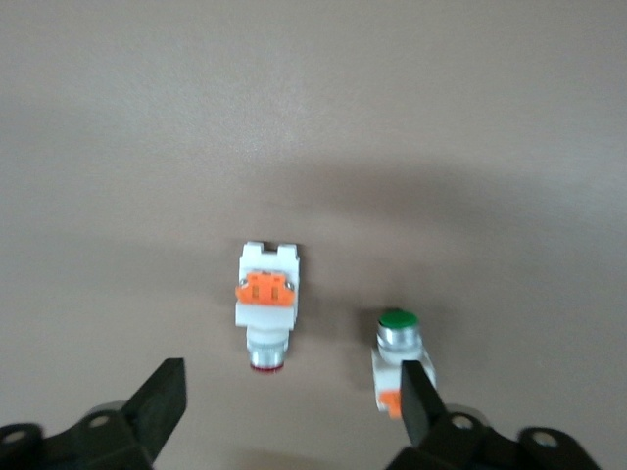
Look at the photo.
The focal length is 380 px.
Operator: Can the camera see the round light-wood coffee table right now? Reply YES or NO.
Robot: NO
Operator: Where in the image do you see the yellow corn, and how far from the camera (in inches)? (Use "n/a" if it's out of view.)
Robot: n/a
